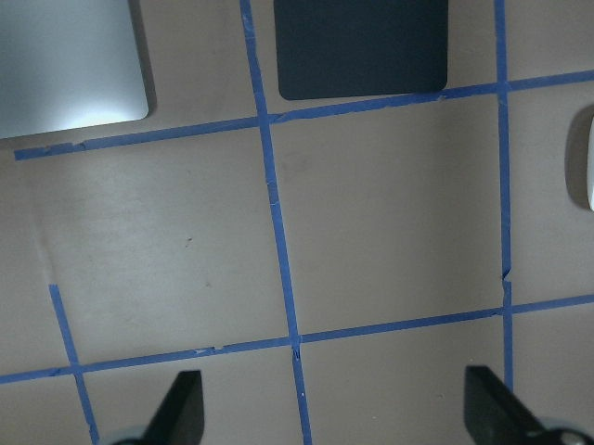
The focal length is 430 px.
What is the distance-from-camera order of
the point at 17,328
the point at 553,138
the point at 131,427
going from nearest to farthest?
1. the point at 553,138
2. the point at 17,328
3. the point at 131,427

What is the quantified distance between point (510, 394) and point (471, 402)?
19 millimetres

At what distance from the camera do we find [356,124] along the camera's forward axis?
1.406 ft

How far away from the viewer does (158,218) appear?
0.444 metres

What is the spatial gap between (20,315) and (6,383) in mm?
86

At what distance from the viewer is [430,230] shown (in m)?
0.454

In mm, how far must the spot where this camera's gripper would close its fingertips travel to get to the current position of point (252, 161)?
304

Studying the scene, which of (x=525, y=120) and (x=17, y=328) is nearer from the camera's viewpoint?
(x=525, y=120)

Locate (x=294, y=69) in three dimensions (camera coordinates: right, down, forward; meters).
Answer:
(-0.004, -0.147, 0.415)

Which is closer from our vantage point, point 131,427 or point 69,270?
point 69,270

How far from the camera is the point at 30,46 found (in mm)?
398

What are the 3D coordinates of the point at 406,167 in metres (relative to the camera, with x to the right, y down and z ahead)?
(0.109, -0.056, 0.439)

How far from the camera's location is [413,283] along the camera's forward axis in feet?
1.529

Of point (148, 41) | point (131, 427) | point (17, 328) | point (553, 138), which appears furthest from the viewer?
point (131, 427)

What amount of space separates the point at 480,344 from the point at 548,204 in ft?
0.557

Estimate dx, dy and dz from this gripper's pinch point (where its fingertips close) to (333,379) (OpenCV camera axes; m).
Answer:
(0.028, 0.120, 0.329)

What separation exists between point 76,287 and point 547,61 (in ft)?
1.741

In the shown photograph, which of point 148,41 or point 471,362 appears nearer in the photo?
point 148,41

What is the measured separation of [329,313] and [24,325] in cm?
33.0

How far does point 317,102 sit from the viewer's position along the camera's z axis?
1.387 ft

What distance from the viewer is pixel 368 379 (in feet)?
1.607

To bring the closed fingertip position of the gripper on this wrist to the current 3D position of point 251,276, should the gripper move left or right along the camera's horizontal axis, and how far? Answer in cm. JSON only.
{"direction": "left", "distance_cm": 6.3}

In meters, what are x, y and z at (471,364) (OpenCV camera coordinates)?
(0.195, 0.162, 0.490)

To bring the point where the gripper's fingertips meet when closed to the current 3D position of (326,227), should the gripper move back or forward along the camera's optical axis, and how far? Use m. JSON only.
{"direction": "forward", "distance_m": 0.290}

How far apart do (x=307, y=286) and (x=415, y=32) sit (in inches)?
10.79

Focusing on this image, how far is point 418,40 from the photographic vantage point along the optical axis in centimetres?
41.2

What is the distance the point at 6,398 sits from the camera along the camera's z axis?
19.00 inches
